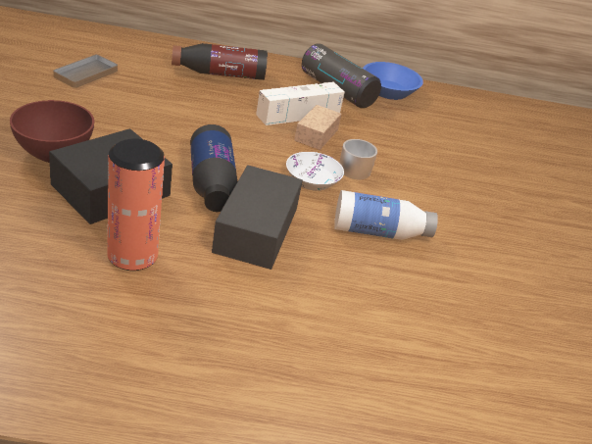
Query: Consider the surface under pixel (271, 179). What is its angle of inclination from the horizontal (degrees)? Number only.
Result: 0
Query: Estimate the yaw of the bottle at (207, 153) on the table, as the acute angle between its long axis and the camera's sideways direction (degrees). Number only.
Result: 81
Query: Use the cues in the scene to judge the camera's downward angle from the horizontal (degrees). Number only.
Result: 37
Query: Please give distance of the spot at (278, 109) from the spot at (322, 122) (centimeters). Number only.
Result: 6.7
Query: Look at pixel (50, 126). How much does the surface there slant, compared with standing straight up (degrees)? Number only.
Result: 37
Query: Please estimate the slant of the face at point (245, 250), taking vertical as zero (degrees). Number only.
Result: 0
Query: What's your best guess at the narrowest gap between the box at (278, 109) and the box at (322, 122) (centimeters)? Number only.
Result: 0.6
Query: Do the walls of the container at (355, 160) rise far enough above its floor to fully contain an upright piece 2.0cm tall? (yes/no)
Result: yes
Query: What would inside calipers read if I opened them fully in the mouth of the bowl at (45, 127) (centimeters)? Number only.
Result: 9.3
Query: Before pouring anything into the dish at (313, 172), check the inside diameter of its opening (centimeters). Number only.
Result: 7.3
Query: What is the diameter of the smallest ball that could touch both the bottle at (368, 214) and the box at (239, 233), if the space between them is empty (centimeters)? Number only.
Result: 4.7
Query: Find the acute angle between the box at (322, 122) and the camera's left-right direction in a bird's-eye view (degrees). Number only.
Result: 66
